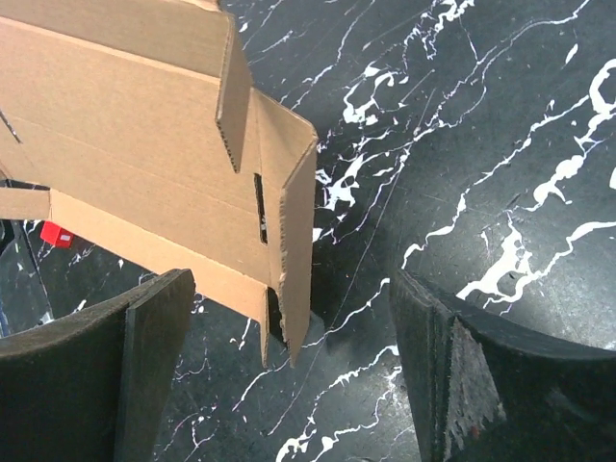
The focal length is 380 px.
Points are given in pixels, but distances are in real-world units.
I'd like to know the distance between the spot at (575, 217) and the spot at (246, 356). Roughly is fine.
0.20 meters
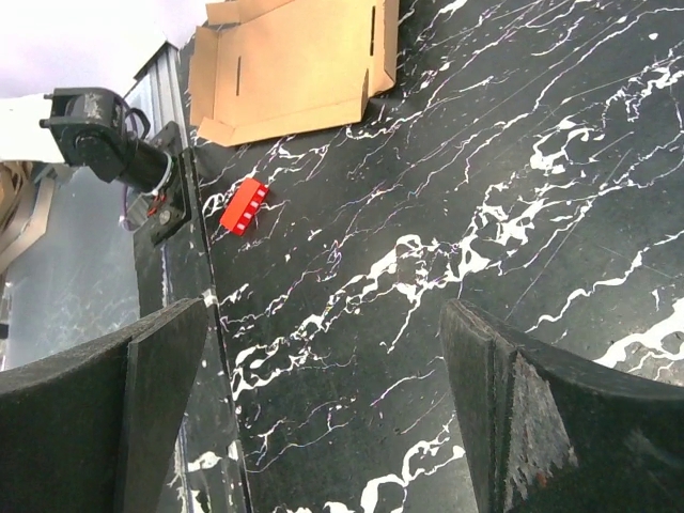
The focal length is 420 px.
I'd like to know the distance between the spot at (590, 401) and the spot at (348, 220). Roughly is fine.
0.31 meters
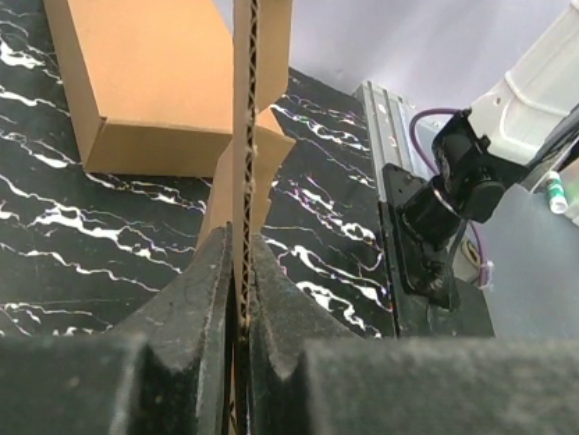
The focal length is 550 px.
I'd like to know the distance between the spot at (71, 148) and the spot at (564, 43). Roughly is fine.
0.43 meters
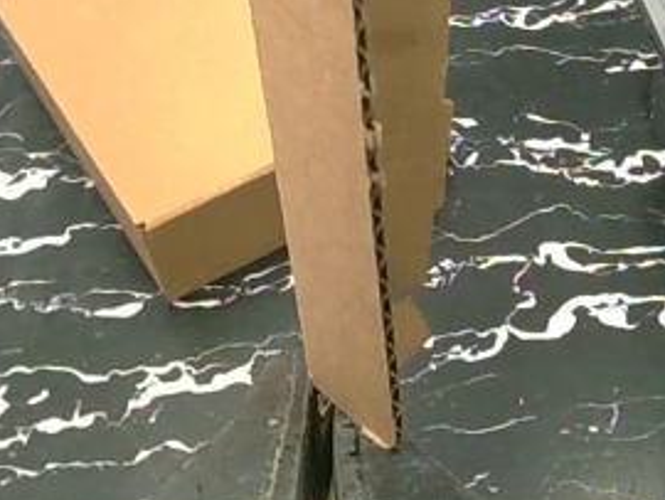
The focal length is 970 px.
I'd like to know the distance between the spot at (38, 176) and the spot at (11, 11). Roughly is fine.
0.11 meters
